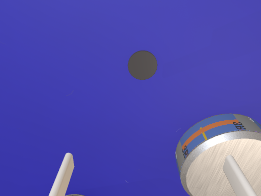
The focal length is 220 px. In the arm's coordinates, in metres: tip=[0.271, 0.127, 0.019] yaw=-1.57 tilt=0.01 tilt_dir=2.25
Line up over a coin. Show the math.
Coin: pixel (142, 65)
Spot straight below the gripper: (142, 98)
Error right in the picture ≈ -0.001 m
Error up in the picture ≈ 0.030 m
Picture right, in the arm's axes = (cos(yaw), sin(yaw)) = (cos(-1.57), sin(-1.57)) = (0.001, -1.000)
Picture up, in the arm's axes = (-sin(yaw), cos(yaw)) = (1.000, 0.001)
Move = error right · picture right + error up · picture up = -0.001 · (0.001, -1.000) + 0.030 · (1.000, 0.001) = (0.030, 0.001) m
New position = tip + move = (0.271, 0.127) + (0.030, 0.001) = (0.301, 0.128) m
Length of the move = √(0.030² + 0.001²) = 0.030 m
Already lined up (within 0.02 m)? 0.030 ≥ 0.02, so no
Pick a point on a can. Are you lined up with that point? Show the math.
Can: pixel (211, 152)
Spot straight below the gripper: (142, 98)
Error right in the picture ≈ 0.054 m
Error up in the picture ≈ -0.029 m
Picture right, in the arm's axes = (cos(yaw), sin(yaw)) = (cos(-1.57), sin(-1.57)) = (0.001, -1.000)
Picture up, in the arm's axes = (-sin(yaw), cos(yaw)) = (1.000, 0.001)
Move = error right · picture right + error up · picture up = 0.054 · (0.001, -1.000) + (-0.029) · (1.000, 0.001) = (-0.029, -0.054) m
New position = tip + move = (0.271, 0.127) + (-0.029, -0.054) = (0.242, 0.073) m
Length of the move = √((-0.029)² + (-0.054)²) = 0.061 m
Lined up (within 0.02 m)? 0.061 ≥ 0.02, so no
